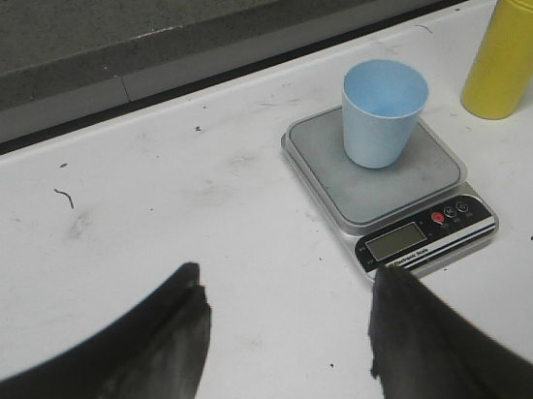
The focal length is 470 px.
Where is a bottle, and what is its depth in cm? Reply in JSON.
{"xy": [532, 4], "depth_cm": 44.2}
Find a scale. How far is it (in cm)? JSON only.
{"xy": [409, 214], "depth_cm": 44.9}
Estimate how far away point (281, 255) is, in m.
0.448
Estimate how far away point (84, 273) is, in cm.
43.5
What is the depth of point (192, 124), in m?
0.548
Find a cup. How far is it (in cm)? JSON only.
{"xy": [386, 91], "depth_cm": 44.3}
